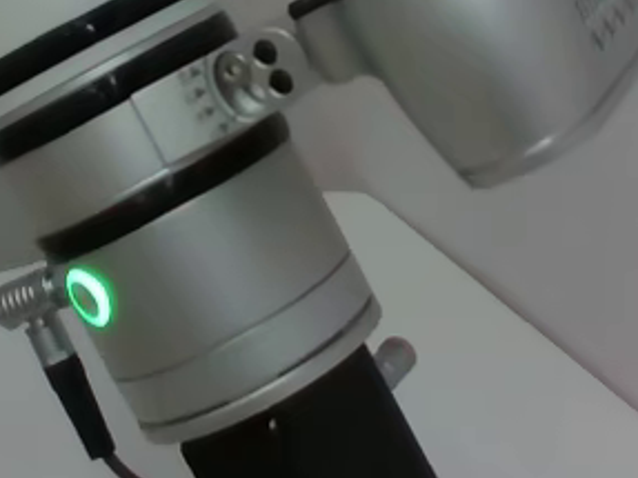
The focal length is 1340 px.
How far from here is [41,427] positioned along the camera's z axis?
0.67 m

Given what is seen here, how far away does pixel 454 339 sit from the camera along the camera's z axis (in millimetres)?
723

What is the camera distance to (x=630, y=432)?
2.138 feet

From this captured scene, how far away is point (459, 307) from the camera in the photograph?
2.446ft

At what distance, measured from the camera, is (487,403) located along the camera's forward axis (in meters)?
0.68
